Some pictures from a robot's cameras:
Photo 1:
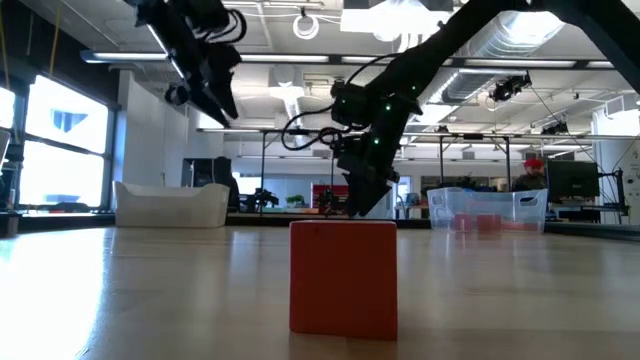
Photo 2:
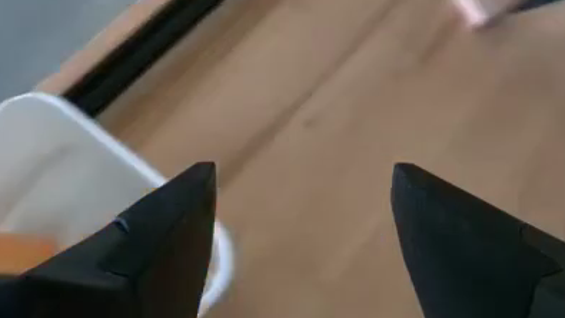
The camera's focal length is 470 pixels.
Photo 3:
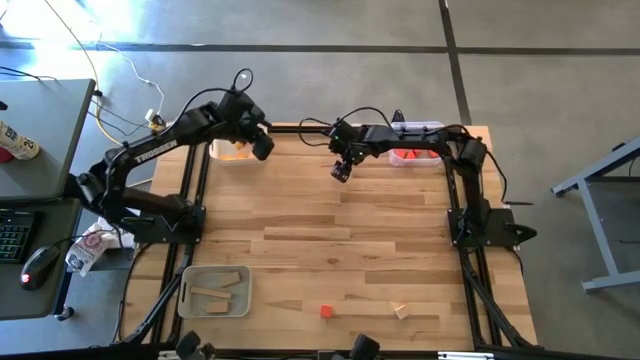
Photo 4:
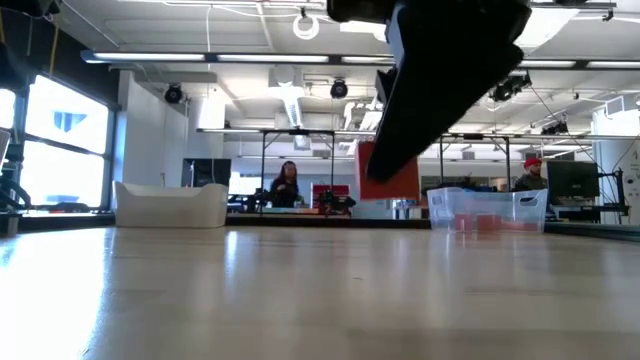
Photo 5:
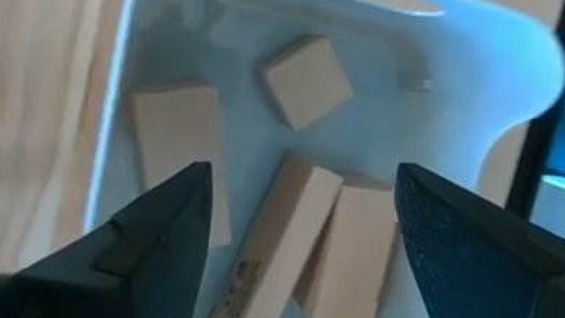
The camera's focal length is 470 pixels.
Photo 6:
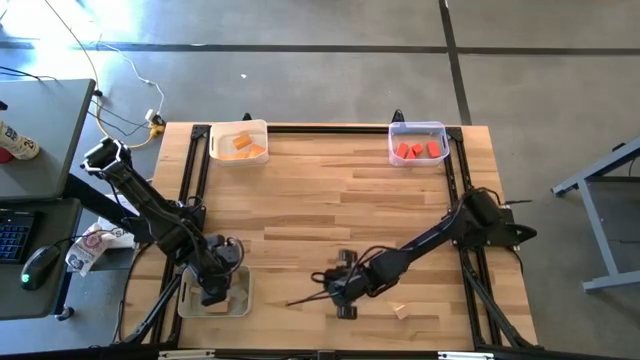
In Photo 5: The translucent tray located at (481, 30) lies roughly 9 centimetres from the fingertips.
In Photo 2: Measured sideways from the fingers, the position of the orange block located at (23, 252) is 16 centimetres to the left.
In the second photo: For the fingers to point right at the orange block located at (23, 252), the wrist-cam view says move down.
